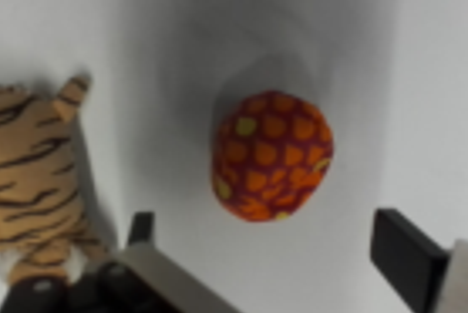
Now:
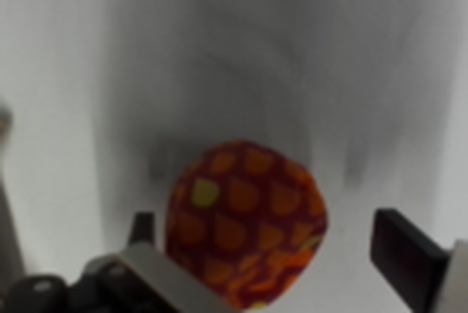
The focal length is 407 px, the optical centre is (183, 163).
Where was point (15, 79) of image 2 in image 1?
[95, 49]
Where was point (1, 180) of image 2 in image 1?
[82, 128]
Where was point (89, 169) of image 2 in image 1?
[150, 119]
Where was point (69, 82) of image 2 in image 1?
[136, 51]
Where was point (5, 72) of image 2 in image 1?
[88, 44]
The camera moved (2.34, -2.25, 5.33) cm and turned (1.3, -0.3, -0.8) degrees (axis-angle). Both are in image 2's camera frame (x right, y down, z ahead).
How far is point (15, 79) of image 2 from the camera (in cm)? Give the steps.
Match in image 1: (95, 49)
Lens distortion: small
Without the rotation = (95, 49) rotated by (-1.3, 0.3, 0.8) degrees = (99, 58)
Parallax in x = 99 - 15 = 84 px
Pixels from centre = 99 - 183 = -84 px
Depth = (focal length * move right - pixels from centre * move ahead) / parallax = (407 * 2.34 - (-84) * 5.33) / 84 = (952.38 - (-447.72)) / 84 = 1400.1 / 84 = 16.7 cm
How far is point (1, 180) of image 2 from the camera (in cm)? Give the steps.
Match in image 1: (82, 128)
Lens distortion: small
Without the rotation = (82, 128) rotated by (-1.3, 0.3, 0.8) degrees = (85, 136)
Parallax in x = 85 - 1 = 84 px
Pixels from centre = 85 - 183 = -98 px
Depth = (focal length * move right - pixels from centre * move ahead) / parallax = (407 * 2.34 - (-98) * 5.33) / 84 = (952.38 - (-522.34)) / 84 = 1474.72 / 84 = 17.6 cm
